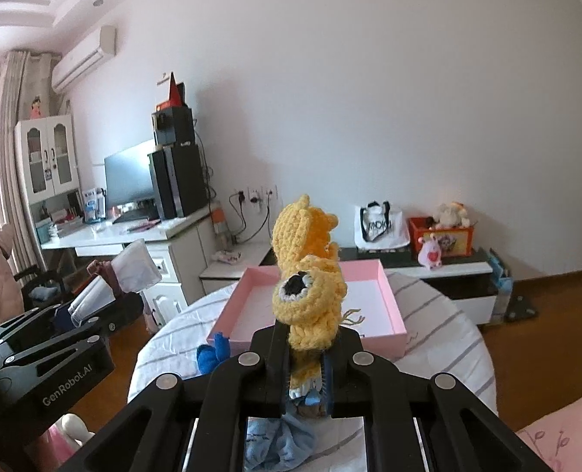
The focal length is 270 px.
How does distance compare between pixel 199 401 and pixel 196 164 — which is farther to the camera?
pixel 196 164

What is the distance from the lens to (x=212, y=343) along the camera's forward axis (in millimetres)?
352

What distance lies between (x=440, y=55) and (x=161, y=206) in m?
1.703

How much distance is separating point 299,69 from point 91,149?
177.5 centimetres

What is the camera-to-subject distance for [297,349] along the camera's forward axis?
0.087 meters

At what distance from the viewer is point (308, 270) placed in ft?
0.312

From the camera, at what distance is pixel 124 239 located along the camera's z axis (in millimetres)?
1167

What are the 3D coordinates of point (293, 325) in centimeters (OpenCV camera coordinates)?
(0.1, 3.1, 8.9)

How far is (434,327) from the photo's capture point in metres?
0.359

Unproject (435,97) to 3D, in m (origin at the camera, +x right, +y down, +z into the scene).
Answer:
(0.754, -0.739, 1.122)

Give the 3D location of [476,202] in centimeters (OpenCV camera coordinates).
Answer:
(105.8, -19.9, 125.2)

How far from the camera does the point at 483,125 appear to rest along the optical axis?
109.7cm

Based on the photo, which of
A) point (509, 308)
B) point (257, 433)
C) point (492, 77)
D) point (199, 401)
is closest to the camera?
point (199, 401)

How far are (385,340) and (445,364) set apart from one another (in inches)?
3.77

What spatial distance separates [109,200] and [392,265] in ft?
6.239

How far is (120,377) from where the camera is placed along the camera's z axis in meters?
1.131

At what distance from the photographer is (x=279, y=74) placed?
1257mm

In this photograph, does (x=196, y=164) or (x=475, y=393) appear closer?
(x=475, y=393)

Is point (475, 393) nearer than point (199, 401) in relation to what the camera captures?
No

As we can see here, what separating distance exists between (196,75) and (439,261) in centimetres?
170.4

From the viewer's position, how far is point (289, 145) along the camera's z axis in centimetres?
138.0

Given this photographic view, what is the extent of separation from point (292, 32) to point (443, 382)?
5.252ft

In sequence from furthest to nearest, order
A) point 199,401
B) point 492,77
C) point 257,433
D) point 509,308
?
point 509,308
point 492,77
point 257,433
point 199,401
